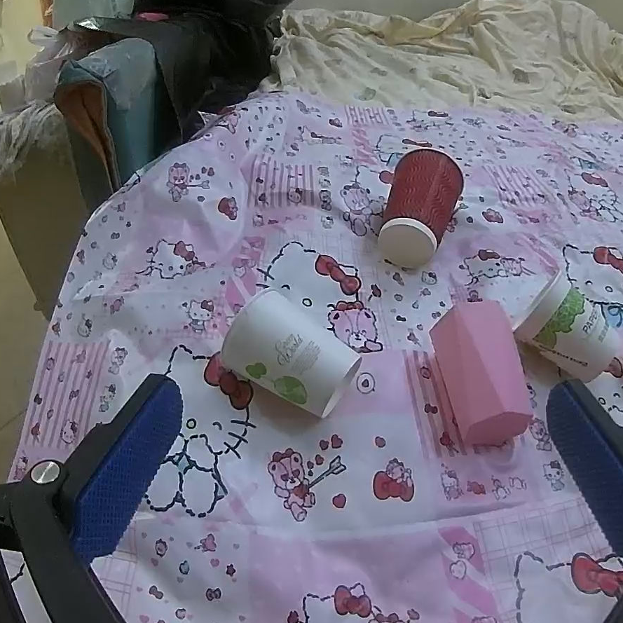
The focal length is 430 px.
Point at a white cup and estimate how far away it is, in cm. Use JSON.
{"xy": [291, 355], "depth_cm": 27.5}
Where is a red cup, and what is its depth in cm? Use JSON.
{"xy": [420, 208], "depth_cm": 43.4}
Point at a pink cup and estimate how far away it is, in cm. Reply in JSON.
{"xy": [476, 382], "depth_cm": 28.0}
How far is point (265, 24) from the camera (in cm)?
106.6
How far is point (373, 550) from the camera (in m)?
0.221
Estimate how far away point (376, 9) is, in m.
1.438
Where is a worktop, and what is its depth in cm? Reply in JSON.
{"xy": [361, 543], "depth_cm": 22.5}
